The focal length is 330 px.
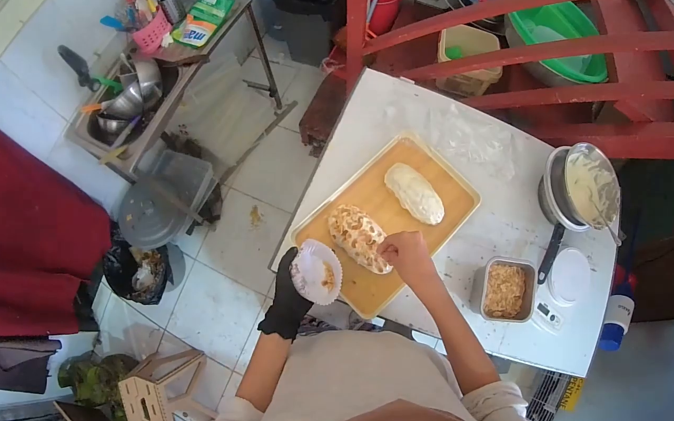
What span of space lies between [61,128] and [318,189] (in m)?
0.924

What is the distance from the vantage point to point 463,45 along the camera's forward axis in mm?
898

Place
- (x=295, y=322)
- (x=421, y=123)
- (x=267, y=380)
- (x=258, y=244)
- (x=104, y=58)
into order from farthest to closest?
(x=258, y=244), (x=104, y=58), (x=421, y=123), (x=295, y=322), (x=267, y=380)

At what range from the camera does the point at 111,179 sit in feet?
3.638

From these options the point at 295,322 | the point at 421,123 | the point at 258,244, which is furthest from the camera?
the point at 258,244

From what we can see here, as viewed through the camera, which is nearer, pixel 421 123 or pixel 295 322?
pixel 295 322

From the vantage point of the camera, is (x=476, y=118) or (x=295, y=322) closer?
(x=295, y=322)

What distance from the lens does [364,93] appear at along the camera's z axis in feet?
2.370

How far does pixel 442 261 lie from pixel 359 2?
59.6cm

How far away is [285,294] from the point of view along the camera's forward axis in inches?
19.59

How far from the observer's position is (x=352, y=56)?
782 millimetres

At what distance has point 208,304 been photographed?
134.1cm

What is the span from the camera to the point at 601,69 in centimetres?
60.9

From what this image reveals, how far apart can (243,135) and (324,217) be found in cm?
95.4

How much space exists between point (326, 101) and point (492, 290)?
1169mm

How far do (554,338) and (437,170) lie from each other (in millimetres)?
465

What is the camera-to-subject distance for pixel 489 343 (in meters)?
0.573

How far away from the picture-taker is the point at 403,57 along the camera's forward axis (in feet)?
4.608

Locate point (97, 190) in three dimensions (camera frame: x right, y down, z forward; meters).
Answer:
(-0.975, -0.067, 1.062)

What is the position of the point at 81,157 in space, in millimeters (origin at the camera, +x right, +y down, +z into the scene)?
(-944, -183, 913)

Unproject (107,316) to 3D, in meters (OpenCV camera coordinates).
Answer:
(-1.163, 0.566, 1.293)

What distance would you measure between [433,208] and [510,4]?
458mm
